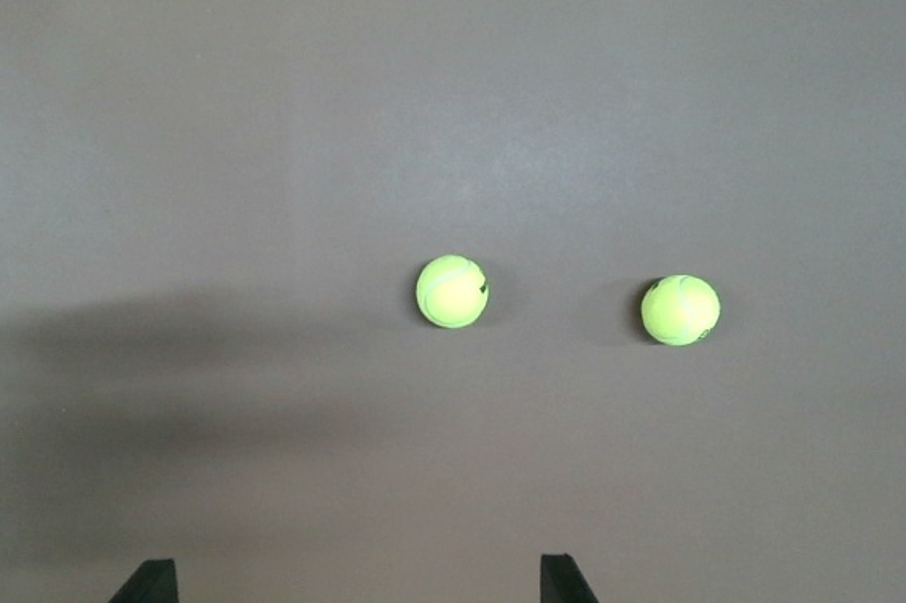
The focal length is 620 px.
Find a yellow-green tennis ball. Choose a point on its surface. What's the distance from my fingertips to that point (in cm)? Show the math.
Where the fingertips would meet: pixel (359, 567), depth ≈ 16.4 cm
Yellow-green tennis ball: pixel (451, 283), depth ≈ 55.1 cm
Forward = object depth - fingertip depth = 55.1 - 16.4 = 38.7 cm
Right of the fingertips ≈ 5.6 cm
Down from the fingertips ≈ -11.2 cm
Straight-line distance = sqrt(forward^2 + right^2 + down^2) = sqrt(38.7^2 + 5.6^2 + (-11.2)^2) = 40.7 cm
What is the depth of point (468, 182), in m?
0.59
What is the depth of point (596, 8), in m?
0.56
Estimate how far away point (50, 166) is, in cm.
59.0
